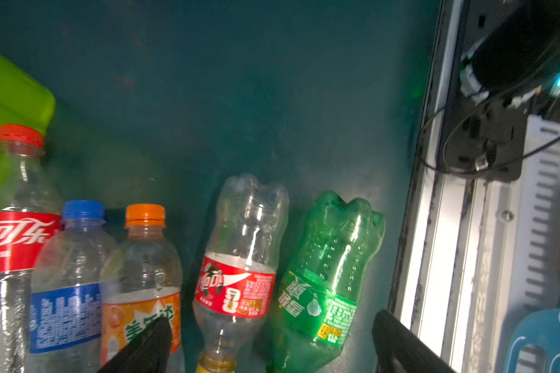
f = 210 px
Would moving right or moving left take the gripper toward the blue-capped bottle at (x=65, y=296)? left
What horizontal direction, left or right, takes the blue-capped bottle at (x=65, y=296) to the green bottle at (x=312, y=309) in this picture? right
